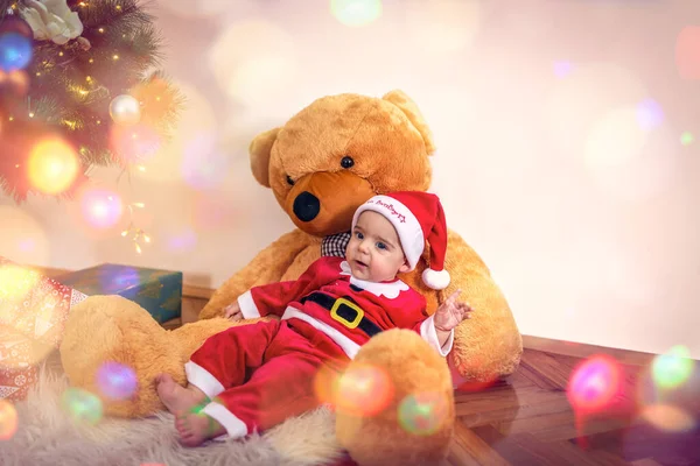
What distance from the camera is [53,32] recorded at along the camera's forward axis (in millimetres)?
990

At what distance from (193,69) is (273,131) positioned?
449mm

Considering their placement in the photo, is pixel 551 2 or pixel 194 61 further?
pixel 194 61

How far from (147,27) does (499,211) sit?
3.26 ft

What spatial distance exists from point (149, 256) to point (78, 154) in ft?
1.84

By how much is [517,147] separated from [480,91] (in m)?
0.18

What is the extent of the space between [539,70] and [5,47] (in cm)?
118

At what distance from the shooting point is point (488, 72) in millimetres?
1306

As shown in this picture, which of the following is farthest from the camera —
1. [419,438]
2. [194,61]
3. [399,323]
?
[194,61]

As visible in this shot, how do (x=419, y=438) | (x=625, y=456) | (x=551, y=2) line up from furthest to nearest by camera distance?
(x=551, y=2), (x=625, y=456), (x=419, y=438)

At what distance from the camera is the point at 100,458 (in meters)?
0.71

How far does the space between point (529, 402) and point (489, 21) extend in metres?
0.92

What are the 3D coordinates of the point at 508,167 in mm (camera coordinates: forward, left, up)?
(1331, -416, 173)

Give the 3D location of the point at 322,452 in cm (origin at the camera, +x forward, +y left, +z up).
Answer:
(74, 4, -32)

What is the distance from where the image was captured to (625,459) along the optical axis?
2.68ft

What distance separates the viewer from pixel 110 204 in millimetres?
1657

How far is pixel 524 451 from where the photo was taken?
32.8 inches

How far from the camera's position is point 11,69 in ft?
3.29

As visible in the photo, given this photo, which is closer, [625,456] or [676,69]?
[625,456]

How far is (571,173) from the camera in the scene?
129 centimetres

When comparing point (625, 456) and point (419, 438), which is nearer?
point (419, 438)

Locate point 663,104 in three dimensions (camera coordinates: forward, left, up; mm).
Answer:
(1207, -748, 308)

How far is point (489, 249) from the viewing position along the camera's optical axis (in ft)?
4.54
